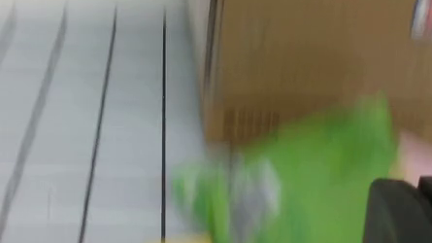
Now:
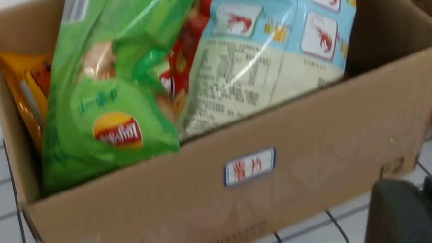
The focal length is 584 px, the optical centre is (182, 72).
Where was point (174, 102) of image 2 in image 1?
out of view
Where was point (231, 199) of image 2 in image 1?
[411, 42]
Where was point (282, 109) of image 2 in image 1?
out of view
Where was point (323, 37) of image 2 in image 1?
out of view
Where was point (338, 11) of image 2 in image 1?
out of view
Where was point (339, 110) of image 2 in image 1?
out of view
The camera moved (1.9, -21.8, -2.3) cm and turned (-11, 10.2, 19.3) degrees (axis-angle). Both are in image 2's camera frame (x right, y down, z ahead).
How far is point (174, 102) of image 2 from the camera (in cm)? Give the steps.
In image 1: out of view, so can't triangulate
Depth by eye ~ 42.8 cm
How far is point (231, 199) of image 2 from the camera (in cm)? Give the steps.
In image 1: (411, 42)
Lens distortion: small
With the camera's turn undone = (411, 42) rotated by (11, -10.2, -19.3) degrees = (265, -124)
Shift in y = -124 - 199 = -323 px
Pixels from centre = -124 - 72 = -196 px
Depth = (focal length * move down - pixels from centre * move ahead) / shift = (584 * (-21.8) - (-196) * (-2.3)) / (-323) = (-12731.2 - 450.8) / (-323) = -13182 / (-323) = 40.8 cm
